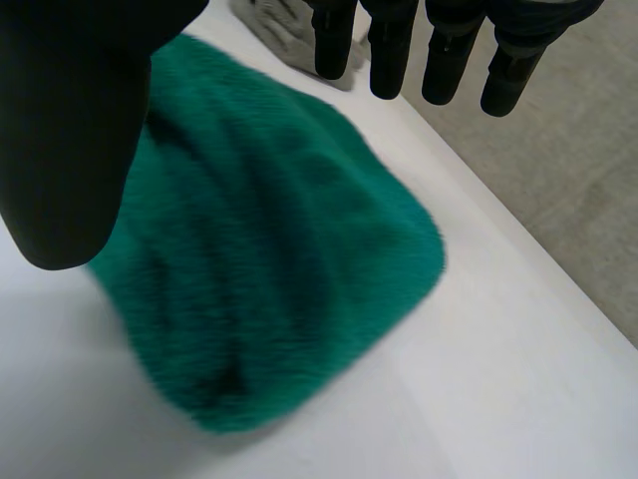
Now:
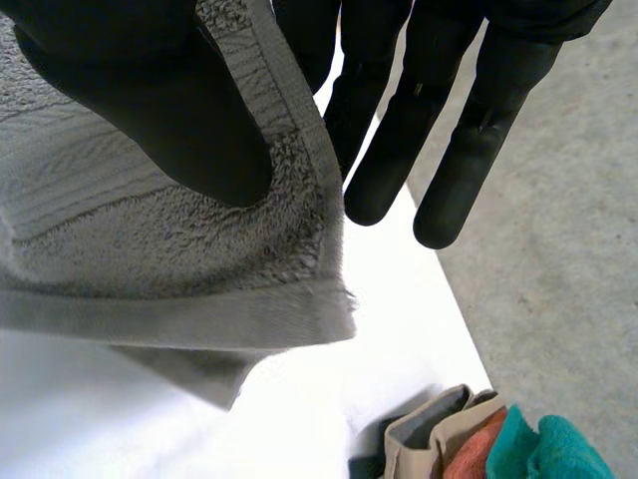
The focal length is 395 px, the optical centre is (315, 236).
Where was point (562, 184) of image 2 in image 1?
out of view
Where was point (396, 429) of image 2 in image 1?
out of view
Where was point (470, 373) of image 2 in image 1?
out of view
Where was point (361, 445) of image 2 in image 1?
out of view
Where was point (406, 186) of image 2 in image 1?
[594, 305]
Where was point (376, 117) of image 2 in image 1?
[527, 232]
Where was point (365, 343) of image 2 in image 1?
out of view
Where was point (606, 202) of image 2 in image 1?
out of view
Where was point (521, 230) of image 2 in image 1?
out of view
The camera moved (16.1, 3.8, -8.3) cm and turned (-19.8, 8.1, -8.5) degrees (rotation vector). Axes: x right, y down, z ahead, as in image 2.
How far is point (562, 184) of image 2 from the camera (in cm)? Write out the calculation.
In image 1: out of view, so can't triangulate
Depth ≈ 59.0 cm
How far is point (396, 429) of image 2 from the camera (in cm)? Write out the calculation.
In image 1: out of view, so can't triangulate
Depth ≈ 36.6 cm
